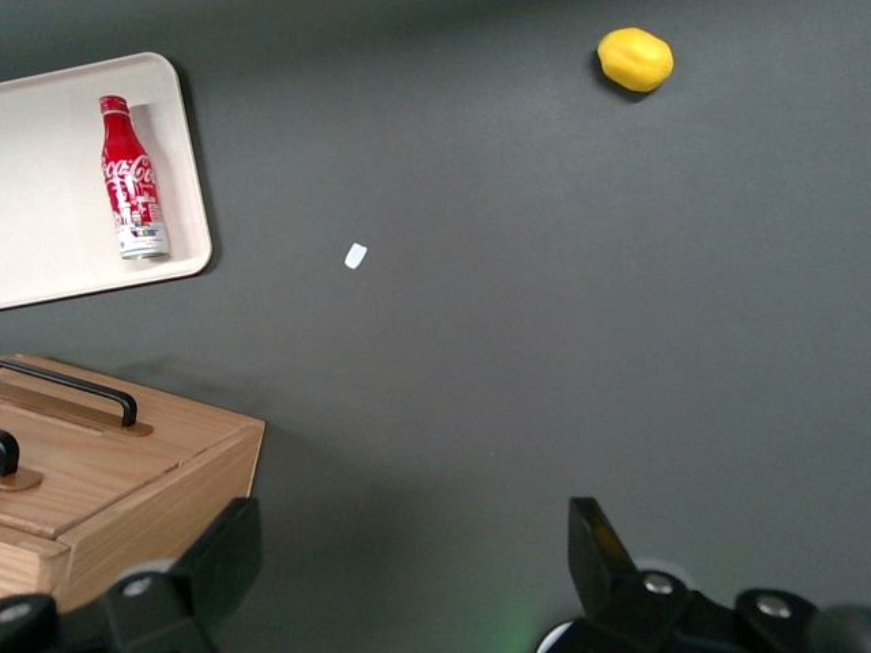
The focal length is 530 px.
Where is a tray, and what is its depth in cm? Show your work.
Pixel: (56, 214)
Endpoints: (69, 70), (108, 288)
Size in pixels = sqrt((108 - 69)^2 + (288 - 70)^2) = 221 px
Actual size: about 27.1 cm
Distance = focal length * actual size / size in pixels = 530 * 27.1 / 221 = 65.0 cm
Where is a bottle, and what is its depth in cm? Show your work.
Pixel: (128, 173)
Endpoints: (111, 96), (147, 258)
Size in pixels = sqrt((147 - 111)^2 + (258 - 96)^2) = 166 px
Actual size: about 18.9 cm
Distance = focal length * actual size / size in pixels = 530 * 18.9 / 166 = 60.3 cm
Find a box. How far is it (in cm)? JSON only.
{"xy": [140, 463], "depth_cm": 46.5}
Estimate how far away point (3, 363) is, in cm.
58.4
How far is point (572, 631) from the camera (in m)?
0.078
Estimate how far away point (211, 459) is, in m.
0.523
